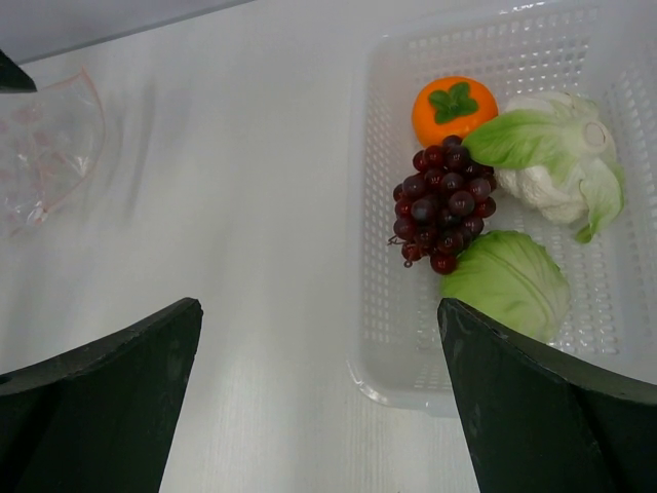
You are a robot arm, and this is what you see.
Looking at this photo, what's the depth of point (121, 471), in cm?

9.1 cm.

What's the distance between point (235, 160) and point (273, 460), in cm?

36.0 cm.

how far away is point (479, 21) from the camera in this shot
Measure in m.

0.364 m.

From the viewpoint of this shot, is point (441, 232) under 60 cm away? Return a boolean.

True

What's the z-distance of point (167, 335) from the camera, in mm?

117 mm.

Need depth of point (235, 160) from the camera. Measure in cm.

53.0 cm.

